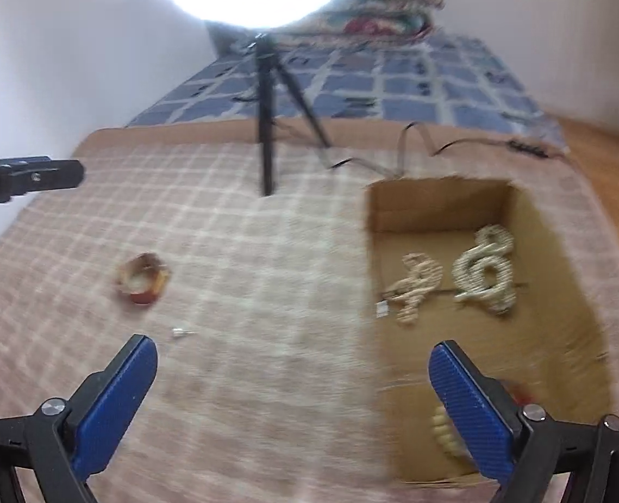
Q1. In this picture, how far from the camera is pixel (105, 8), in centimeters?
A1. 52.9 cm

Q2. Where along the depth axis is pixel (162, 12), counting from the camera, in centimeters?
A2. 71.8 cm

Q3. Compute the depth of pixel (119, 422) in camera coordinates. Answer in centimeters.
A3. 7.3 cm

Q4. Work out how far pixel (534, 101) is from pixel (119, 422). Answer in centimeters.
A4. 93.9 cm

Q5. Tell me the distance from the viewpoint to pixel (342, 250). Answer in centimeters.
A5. 33.9 cm

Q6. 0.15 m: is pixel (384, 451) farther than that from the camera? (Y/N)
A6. Y

